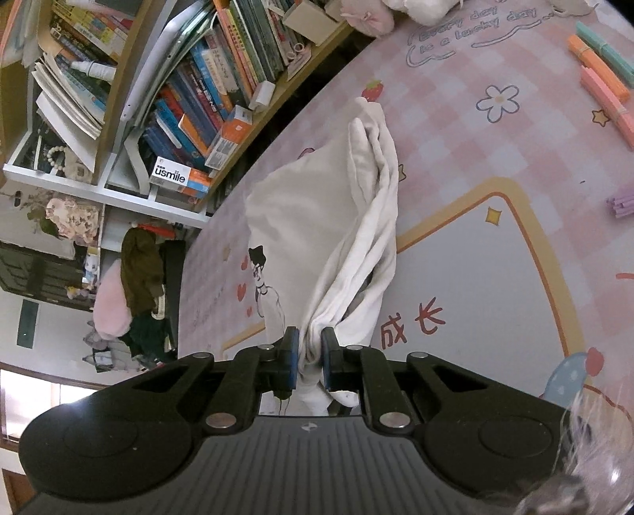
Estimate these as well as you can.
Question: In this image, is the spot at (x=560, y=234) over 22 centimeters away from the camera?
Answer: no

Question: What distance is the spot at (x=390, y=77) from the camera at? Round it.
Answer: about 30 centimeters

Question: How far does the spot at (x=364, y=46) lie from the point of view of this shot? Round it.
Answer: about 38 centimeters

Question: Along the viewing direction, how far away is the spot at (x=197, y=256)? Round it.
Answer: about 76 centimeters

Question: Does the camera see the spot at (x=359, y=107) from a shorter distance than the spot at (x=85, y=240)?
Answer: yes

